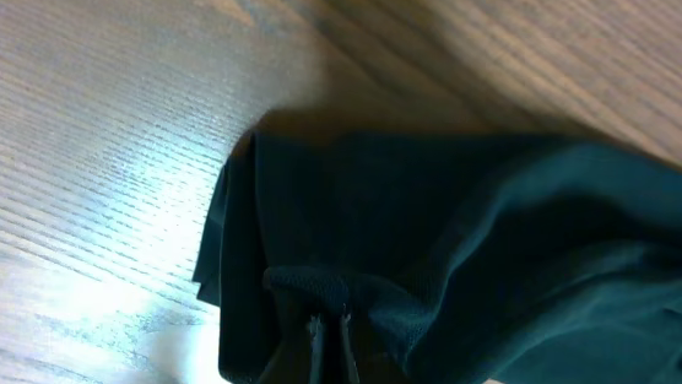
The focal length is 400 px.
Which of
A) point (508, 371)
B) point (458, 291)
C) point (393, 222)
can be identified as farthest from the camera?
point (508, 371)

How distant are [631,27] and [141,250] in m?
0.339

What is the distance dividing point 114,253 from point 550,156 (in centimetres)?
28.3

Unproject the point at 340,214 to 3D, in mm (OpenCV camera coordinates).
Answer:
(-1, 14, 252)

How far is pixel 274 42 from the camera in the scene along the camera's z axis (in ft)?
0.726

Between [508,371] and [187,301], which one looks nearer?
[187,301]

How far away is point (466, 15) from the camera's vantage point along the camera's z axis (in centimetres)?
23.3

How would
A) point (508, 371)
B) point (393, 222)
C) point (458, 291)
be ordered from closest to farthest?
point (393, 222) < point (458, 291) < point (508, 371)

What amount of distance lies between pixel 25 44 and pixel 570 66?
31.7 cm

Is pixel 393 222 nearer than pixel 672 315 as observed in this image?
Yes

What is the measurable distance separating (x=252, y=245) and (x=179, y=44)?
120 mm

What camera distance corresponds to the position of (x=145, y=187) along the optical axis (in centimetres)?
23.5

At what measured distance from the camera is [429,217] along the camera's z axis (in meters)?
0.261

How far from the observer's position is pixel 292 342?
0.071 m

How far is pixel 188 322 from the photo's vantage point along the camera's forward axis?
267 mm

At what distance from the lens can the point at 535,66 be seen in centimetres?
25.0

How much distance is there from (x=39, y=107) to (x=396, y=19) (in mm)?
206

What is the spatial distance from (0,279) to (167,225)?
4.19 inches

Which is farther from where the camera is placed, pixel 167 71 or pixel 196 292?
pixel 196 292

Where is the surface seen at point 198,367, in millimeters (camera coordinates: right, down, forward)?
(-100, 123, 279)

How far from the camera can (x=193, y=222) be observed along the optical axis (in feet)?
0.807

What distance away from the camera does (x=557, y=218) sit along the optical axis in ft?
0.924

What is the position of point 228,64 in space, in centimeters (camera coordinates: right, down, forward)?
(-6.3, -7.2, 22.1)
